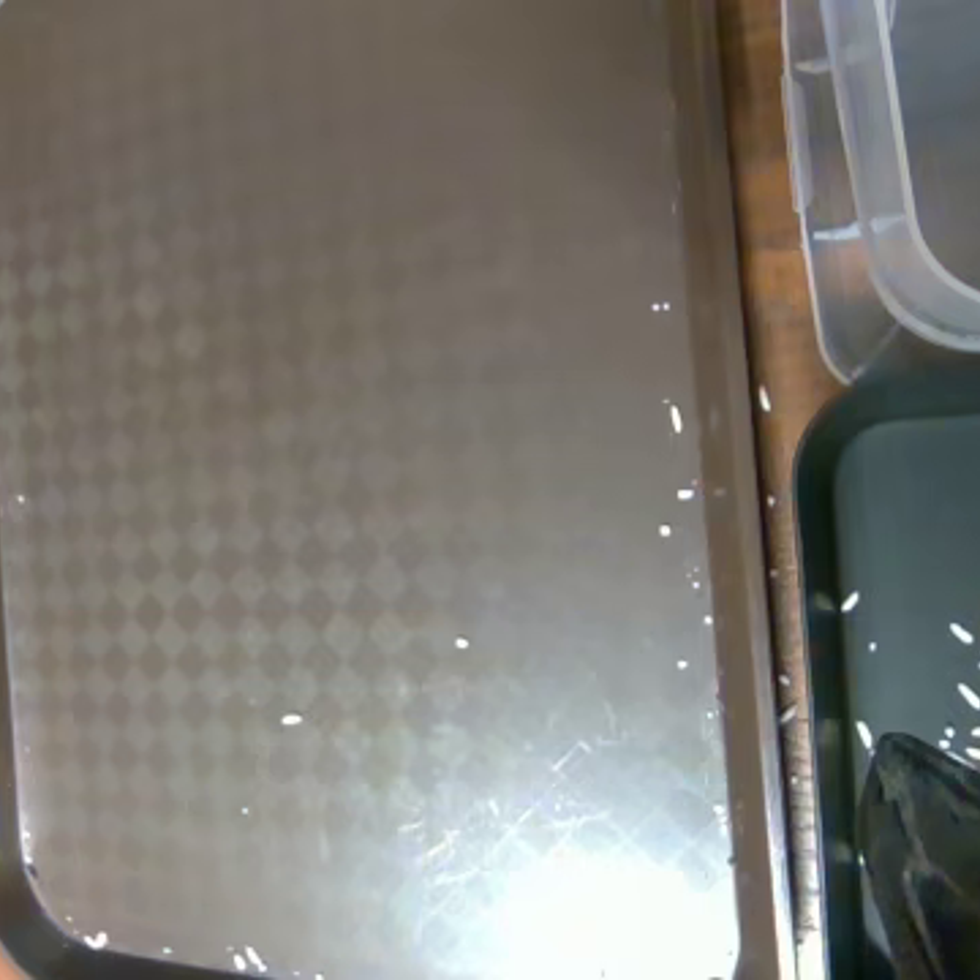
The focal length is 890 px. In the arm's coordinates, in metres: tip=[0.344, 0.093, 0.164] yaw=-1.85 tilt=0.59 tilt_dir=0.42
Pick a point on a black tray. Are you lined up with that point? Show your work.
Black tray: at (945, 499)
Going straight down, the gripper lands at: (656, 617)
Offset right in the image: about 0.071 m
Offset up in the image: about 0.034 m
Image right, in the arm's axes = (cos(yaw), sin(yaw)) = (cos(-1.85), sin(-1.85)) = (-0.276, -0.961)
Image up, in the arm's axes = (-sin(yaw), cos(yaw)) = (0.961, -0.276)
Move = offset right * image right + offset up * image up = 0.071 * (-0.276, -0.961) + 0.034 * (0.961, -0.276) = (0.013, -0.078) m
Target = tip + move = (0.344, 0.093) + (0.013, -0.078) = (0.357, 0.015) m
Distance to move = sqrt(0.013^2 + (-0.078)^2) = 0.079 m
Lined up (within 0.02 m)? 0.079 >= 0.02, so no
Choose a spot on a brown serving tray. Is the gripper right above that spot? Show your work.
Brown serving tray: at (341, 366)
Going straight down, the gripper lands at: (656, 617)
Offset right in the image: about -0.101 m
Offset up in the image: about 0.077 m
Image right, in the arm's axes = (cos(yaw), sin(yaw)) = (cos(-1.85), sin(-1.85)) = (-0.276, -0.961)
Image up, in the arm's axes = (-sin(yaw), cos(yaw)) = (0.961, -0.276)
Move = offset right * image right + offset up * image up = -0.101 * (-0.276, -0.961) + 0.077 * (0.961, -0.276) = (0.102, 0.076) m
Target = tip + move = (0.344, 0.093) + (0.102, 0.076) = (0.446, 0.169) m
Distance to move = sqrt(0.102^2 + 0.076^2) = 0.127 m
Lined up (within 0.02 m)? 0.127 >= 0.02, so no
